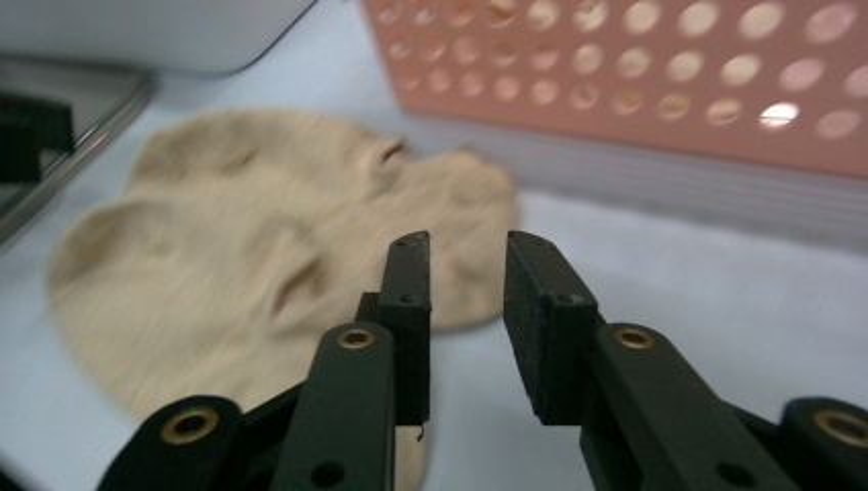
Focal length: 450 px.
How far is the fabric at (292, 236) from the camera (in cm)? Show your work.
True size ≈ 18.0 cm
Opposite edges: (58, 325), (487, 163)
Apparent size = √((487 − 58)² + (325 − 163)²) = 459 px
Distance = focal length × true size / apparent size = 450 × 18.0 / 459 = 17.6 cm
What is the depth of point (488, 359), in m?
0.136
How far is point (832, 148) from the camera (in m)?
0.139
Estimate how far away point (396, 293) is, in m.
0.076
